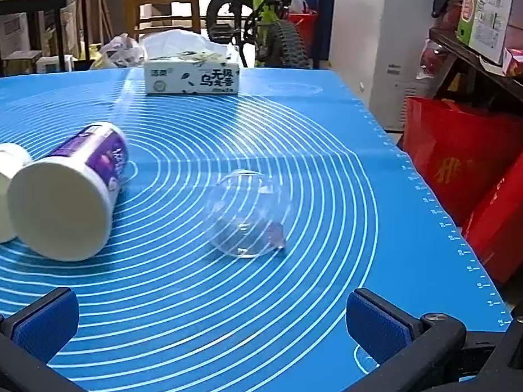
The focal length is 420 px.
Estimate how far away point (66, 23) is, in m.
1.463
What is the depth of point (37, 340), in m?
0.103
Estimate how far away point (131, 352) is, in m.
0.233
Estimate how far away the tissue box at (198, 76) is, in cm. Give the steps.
True span ≈ 12.9 cm
Edge pixels: (144, 76), (238, 76)
Span in the image = 238 - 144 = 94 px
Distance = focal length × true span / span in the image = 420 × 12.9 / 94 = 57.6 cm
